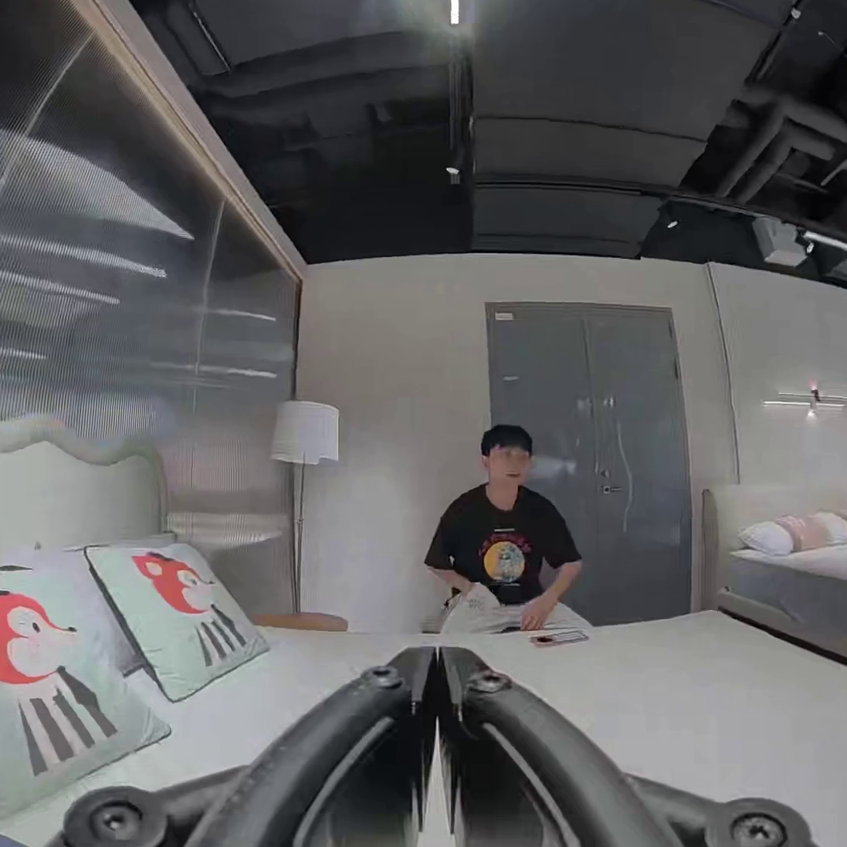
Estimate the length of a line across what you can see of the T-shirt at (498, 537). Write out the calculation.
Physical size ≈ 49.5 cm
Endpoints: (445, 511), (557, 566)
Size in pixels = √((557 − 445)² + (566 − 511)²) = 125 px
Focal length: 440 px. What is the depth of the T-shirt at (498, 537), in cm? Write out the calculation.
Depth = focal length × physical size ÷ size in pixels = 440 × 49.5 ÷ 125 = 174.2 cm
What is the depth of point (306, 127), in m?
2.525
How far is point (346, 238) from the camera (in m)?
3.075
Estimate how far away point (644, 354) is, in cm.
296.0
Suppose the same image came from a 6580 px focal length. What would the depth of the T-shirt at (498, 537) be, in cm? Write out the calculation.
Depth = focal length × physical size ÷ size in pixels = 6580 × 49.5 ÷ 125 = 2605.7 cm
